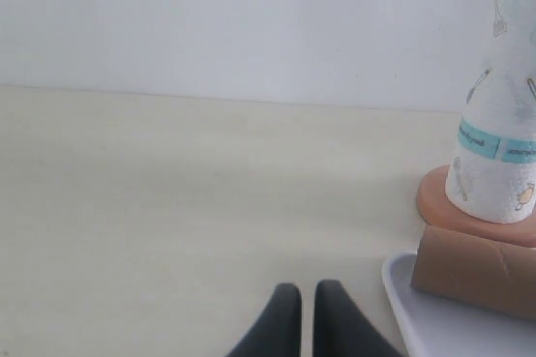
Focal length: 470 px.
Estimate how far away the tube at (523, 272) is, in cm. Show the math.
Physical size ~ 4.9 cm
Edge pixels: (513, 315), (529, 249)
Apparent size = sqrt((529 - 513)**2 + (315 - 249)**2) = 68 px
Depth = focal length * physical size / apparent size = 470 * 4.9 / 68 = 33.9 cm
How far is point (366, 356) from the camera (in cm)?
8.1
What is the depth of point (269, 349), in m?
0.083
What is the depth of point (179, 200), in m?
0.465
